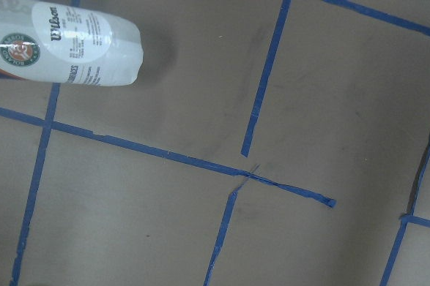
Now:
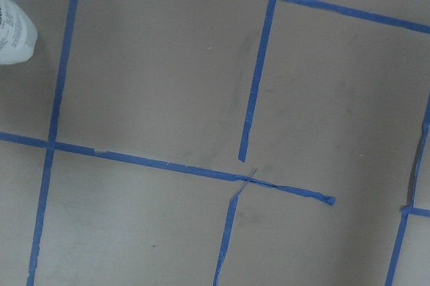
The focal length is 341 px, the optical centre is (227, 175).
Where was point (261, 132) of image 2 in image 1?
[266, 127]
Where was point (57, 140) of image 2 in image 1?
[55, 119]
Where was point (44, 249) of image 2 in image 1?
[34, 230]
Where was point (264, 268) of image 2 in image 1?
[258, 266]
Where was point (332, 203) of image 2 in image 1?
[332, 206]
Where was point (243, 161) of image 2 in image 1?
[246, 156]
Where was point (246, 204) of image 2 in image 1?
[245, 200]
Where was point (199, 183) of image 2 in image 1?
[199, 176]
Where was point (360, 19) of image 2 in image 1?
[377, 19]
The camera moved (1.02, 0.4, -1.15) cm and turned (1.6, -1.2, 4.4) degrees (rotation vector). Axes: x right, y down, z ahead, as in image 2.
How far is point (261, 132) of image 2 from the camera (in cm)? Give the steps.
Same point in image 1: (266, 127)
Lens distortion: small
Without the rotation = (266, 127) rotated by (-1.6, 1.2, -4.4) degrees = (270, 133)
Shift in x = 270 - 261 = 9 px, too small to triangulate
Depth by eye ~ 45.0 cm
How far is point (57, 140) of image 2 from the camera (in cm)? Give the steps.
Same point in image 1: (55, 119)
Lens distortion: small
Without the rotation = (55, 119) rotated by (-1.6, 1.2, -4.4) degrees = (61, 142)
Shift in x = 61 - 57 = 4 px, too small to triangulate
Depth by eye ~ 43.7 cm
